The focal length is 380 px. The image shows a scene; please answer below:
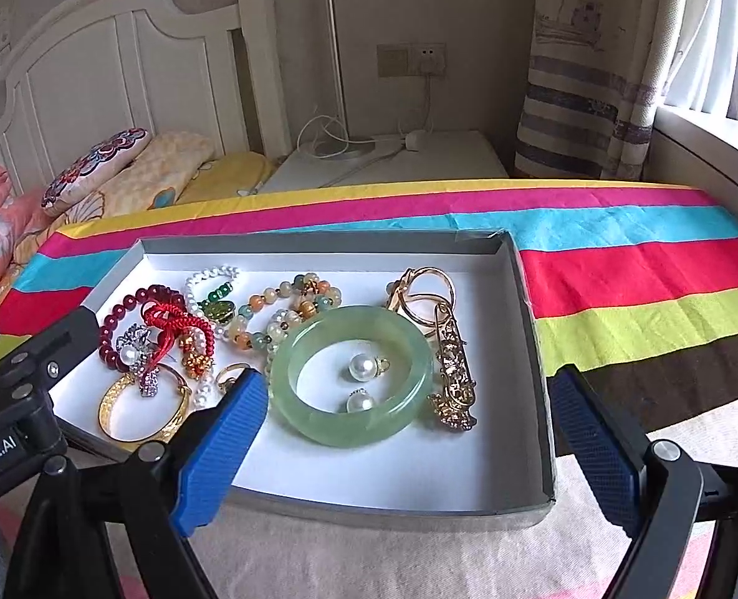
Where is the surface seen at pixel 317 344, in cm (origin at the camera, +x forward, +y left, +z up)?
(20.3, 2.8, -2.4)

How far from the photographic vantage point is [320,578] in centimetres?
11.9

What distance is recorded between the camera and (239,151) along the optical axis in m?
0.99

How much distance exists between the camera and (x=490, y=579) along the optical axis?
0.360 feet

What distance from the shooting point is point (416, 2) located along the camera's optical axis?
2.403ft

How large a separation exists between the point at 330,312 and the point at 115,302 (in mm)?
183

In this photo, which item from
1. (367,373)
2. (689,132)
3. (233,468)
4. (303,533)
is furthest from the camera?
(689,132)

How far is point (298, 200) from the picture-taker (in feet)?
1.19

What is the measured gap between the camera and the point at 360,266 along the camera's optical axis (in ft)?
0.84

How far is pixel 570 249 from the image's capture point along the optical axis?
25.5 cm

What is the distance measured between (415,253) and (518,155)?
0.59m

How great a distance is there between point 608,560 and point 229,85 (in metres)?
1.13

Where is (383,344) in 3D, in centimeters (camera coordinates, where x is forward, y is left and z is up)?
(20.3, -0.8, -2.4)

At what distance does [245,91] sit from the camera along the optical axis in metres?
0.90

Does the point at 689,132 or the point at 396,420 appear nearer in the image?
the point at 396,420

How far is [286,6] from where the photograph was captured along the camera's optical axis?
29.96 inches

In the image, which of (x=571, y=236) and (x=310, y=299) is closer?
(x=310, y=299)

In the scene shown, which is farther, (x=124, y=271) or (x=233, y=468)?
(x=124, y=271)

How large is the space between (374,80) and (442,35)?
213 mm

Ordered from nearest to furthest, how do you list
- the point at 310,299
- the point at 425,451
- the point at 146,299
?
the point at 425,451 < the point at 310,299 < the point at 146,299

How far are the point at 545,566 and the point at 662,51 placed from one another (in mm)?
525

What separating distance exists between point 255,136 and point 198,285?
86.6cm

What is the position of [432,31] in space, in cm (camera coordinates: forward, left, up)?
(77.8, -14.3, 66.6)
